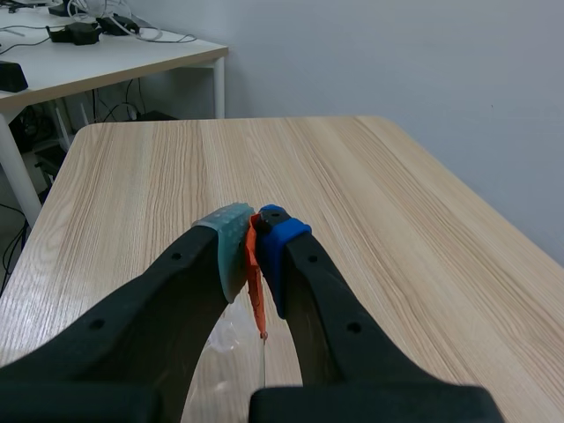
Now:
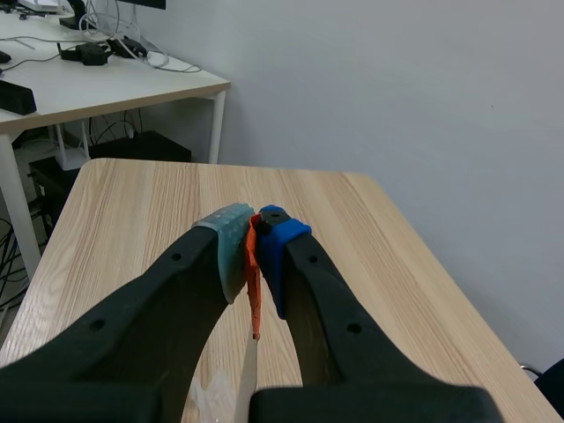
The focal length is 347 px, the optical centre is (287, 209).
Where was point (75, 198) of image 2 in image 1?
[71, 161]
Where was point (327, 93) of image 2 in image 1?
[330, 42]
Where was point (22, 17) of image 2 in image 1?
[11, 10]
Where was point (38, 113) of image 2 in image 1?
[30, 89]
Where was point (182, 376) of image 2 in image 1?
on the gripper
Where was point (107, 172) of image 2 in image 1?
[103, 134]
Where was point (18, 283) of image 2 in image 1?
hidden
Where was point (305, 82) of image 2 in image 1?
[305, 33]
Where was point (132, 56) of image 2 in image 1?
[124, 32]
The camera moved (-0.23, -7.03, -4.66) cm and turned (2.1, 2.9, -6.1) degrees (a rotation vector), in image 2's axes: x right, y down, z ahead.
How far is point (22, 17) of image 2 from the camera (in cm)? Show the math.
In image 1: (11, 10)
Lens distortion: small
Without the rotation = (11, 10) rotated by (-2.1, -2.9, 6.1) degrees = (11, -11)
Disparity in y = -11 - 17 = -28 px
Pixels from centre = -11 - 209 = -220 px
Depth = (focal length * move down - pixels from centre * move ahead) / disparity = (347 * (-7.03) - (-220) * (-4.66)) / (-28) = (-2439.41 - 1025.2) / (-28) = -3464.61 / (-28) = 123.7 cm
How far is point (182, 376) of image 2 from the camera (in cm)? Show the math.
In image 1: it moves with the camera, so can't triangulate
Depth ~ 8.2 cm
